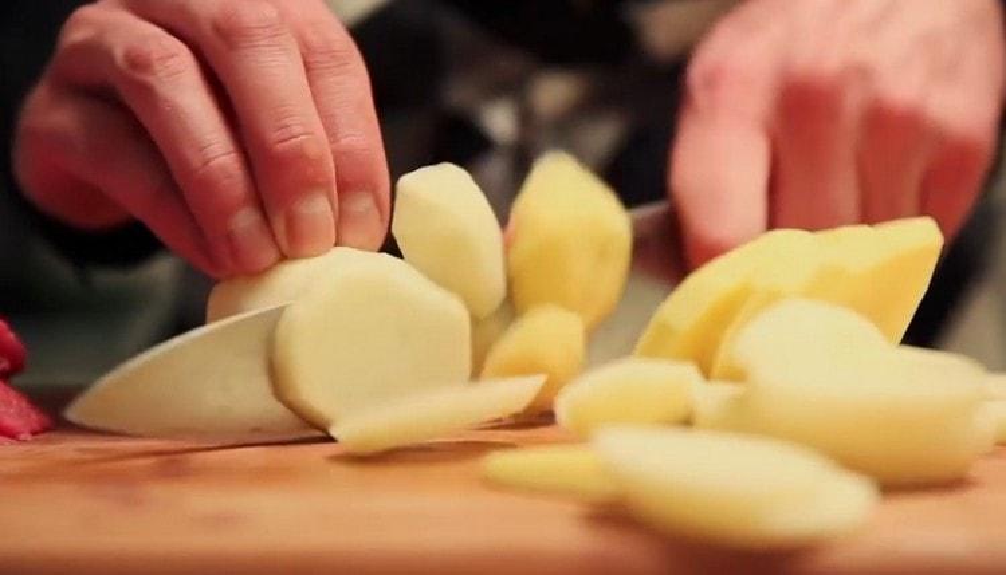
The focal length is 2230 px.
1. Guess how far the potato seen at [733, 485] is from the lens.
50.0 cm.
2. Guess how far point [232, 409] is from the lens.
62.2 cm.
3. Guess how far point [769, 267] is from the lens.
62.0 cm.
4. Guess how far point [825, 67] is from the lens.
72.7 cm.
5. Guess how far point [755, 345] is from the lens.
56.6 cm.
